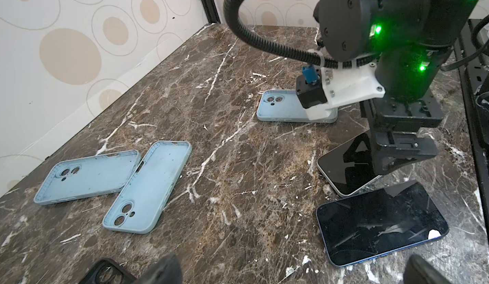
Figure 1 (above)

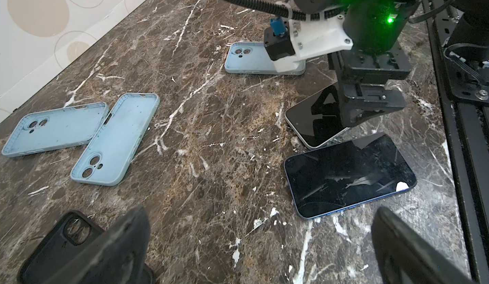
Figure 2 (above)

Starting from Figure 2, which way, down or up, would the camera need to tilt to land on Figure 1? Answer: up
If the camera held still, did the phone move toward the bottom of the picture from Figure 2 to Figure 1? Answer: yes
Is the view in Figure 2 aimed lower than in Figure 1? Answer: yes
